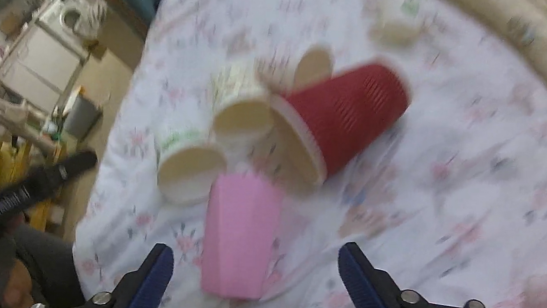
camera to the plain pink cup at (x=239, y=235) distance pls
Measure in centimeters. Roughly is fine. 19
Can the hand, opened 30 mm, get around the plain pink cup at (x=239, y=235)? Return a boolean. False
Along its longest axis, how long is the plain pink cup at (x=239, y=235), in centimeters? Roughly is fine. 10
